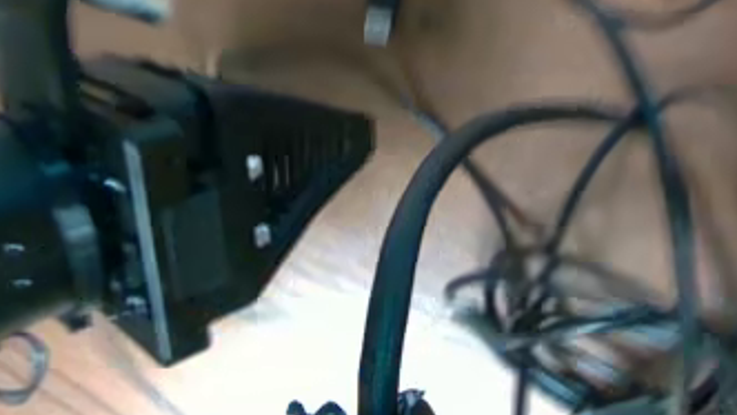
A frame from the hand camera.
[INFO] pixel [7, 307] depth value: 6.8 inches.
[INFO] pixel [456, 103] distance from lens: 13.1 inches.
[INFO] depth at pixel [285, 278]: 13.9 inches.
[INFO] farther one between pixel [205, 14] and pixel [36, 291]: Pixel [205, 14].
